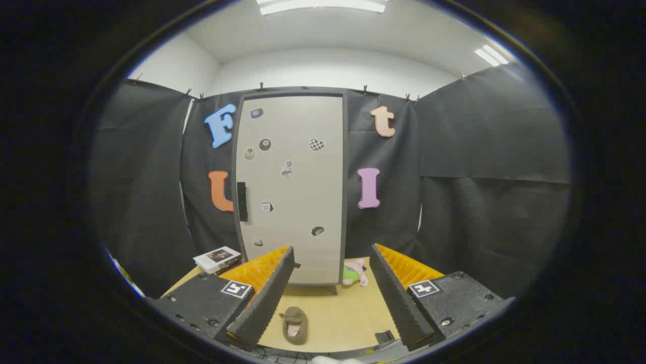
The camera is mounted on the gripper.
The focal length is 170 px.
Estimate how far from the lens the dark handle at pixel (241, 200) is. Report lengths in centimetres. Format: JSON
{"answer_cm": 50.7}
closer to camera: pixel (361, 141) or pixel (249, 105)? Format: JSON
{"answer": "pixel (249, 105)"}
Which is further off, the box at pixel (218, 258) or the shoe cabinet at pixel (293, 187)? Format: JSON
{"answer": "box"}
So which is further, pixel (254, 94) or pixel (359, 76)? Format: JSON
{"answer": "pixel (359, 76)"}
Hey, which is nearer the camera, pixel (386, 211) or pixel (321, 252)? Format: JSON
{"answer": "pixel (321, 252)"}
